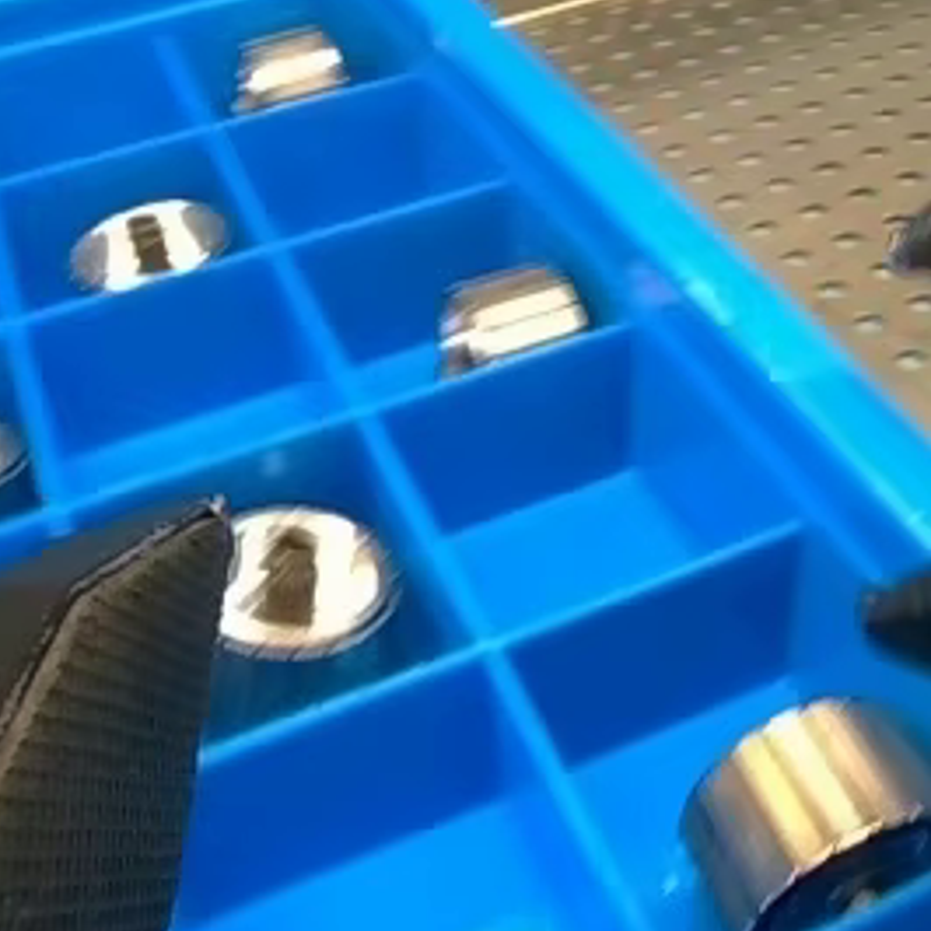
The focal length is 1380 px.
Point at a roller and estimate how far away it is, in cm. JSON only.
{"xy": [820, 820], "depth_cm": 16.9}
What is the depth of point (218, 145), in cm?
30.4
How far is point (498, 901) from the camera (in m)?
0.200
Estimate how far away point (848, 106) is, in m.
0.405
